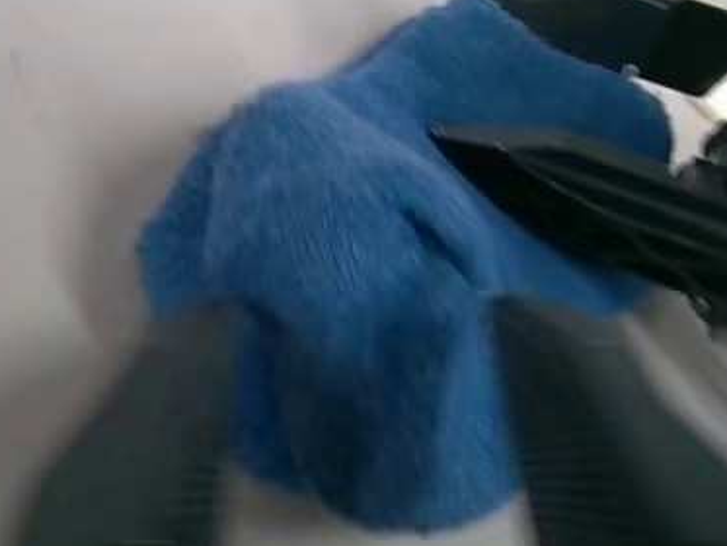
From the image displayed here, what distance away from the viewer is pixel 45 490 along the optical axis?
0.239 ft

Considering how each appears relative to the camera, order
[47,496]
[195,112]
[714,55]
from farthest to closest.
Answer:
1. [714,55]
2. [195,112]
3. [47,496]

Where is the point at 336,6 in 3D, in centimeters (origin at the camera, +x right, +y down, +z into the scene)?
(-0.8, -7.1, 20.4)

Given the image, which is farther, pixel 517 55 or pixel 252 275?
pixel 517 55

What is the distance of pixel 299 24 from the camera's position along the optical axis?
0.188m

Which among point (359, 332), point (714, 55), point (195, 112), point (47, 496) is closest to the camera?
point (47, 496)

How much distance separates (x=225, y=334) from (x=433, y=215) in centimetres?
3.9

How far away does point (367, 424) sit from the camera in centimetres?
10.8

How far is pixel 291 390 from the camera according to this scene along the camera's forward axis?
11.0cm

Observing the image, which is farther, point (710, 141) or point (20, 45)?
point (710, 141)

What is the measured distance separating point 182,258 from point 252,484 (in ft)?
0.121

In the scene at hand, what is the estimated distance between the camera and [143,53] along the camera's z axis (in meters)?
0.149

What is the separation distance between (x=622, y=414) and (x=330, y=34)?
0.468 feet

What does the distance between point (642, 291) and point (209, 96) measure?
0.128 meters

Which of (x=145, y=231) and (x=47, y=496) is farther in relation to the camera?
(x=145, y=231)

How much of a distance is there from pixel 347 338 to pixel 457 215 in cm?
2.9

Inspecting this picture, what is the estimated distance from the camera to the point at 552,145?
0.555 feet

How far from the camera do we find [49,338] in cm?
10.5

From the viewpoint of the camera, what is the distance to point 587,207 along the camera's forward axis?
0.556ft

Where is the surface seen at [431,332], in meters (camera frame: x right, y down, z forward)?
(0.009, 0.009, 0.111)

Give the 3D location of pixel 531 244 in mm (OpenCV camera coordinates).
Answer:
(39, -7, 184)

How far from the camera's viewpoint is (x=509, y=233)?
0.181 metres
